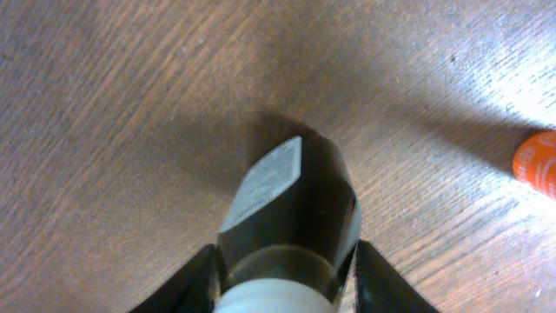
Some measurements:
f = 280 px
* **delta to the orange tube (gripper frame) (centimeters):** 11.5 to the right, then 2.0 up, then 4.1 forward
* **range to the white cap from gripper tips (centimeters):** 3.7
